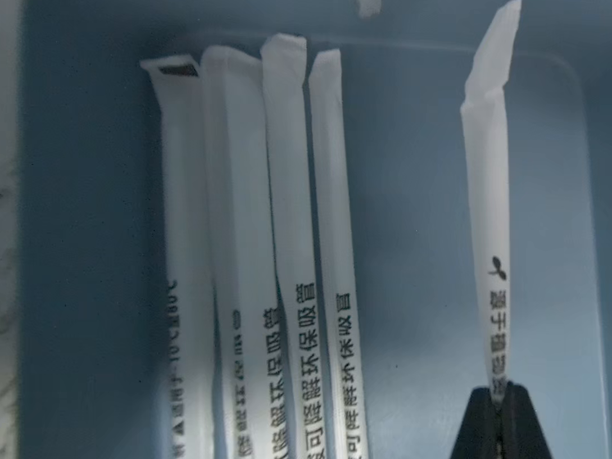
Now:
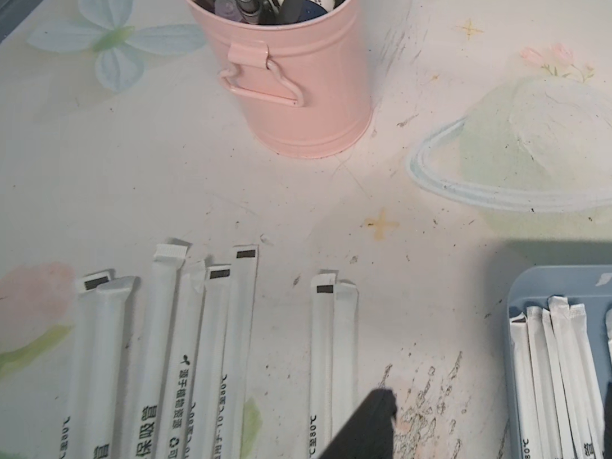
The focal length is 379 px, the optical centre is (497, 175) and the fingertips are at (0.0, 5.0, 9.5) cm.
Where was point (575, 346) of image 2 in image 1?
[305, 124]
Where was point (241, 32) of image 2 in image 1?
out of view
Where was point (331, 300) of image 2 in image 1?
out of view
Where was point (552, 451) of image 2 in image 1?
[228, 299]
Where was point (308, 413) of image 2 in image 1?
out of view
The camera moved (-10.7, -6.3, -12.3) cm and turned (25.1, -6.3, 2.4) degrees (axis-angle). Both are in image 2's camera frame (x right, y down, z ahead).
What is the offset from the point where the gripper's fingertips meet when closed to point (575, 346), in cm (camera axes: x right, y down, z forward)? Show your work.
Match in image 1: (305, 124)
Lens distortion: small
Without the rotation = (305, 124) rotated by (-25.1, 6.3, -2.4) degrees = (350, 300)
Parallax in x = 350 - 575 = -225 px
Pixels from centre = 350 - 497 = -147 px
Depth = (focal length * move right - pixels from centre * move ahead) / parallax = (379 * (-10.7) - (-147) * (-12.3)) / (-225) = (-4055.3 - 1808.1) / (-225) = -5863.4 / (-225) = 26.1 cm
Right of the camera ~ 5.4 cm
Down from the camera ~ 10.9 cm
Offset = (right, down, depth) - fingertips = (5.4, 10.9, 26.1) - (0.0, 5.0, 9.5) = (5.4, 5.9, 16.6) cm
Between the fingers? no
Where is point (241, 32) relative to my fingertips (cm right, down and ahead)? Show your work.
Match in image 1: out of view, so can't triangulate
Depth by eye ~ 19.0 cm
Right of the camera ~ -12.8 cm
Down from the camera ~ -6.8 cm
Offset = (right, down, depth) - fingertips = (-12.8, -6.8, 19.0) - (0.0, 5.0, 9.5) = (-12.8, -11.8, 9.5) cm
Between the fingers? no
